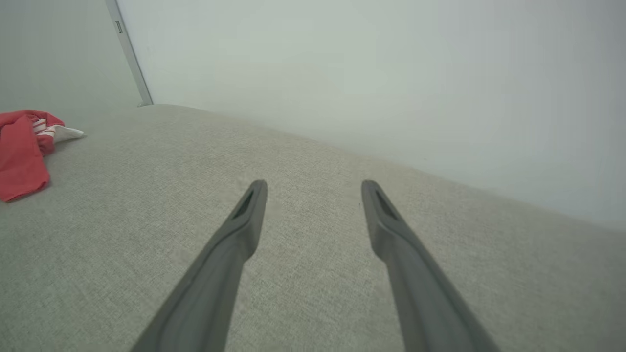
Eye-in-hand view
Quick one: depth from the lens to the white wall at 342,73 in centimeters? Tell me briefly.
I'd say 47.4 centimetres.

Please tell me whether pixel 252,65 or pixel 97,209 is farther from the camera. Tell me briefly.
Pixel 252,65, it's more distant.

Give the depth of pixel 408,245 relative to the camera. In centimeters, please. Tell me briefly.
Depth: 7.4 centimetres.

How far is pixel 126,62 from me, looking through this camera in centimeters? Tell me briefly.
Close to 79.6 centimetres.

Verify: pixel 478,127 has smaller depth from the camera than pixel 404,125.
Yep

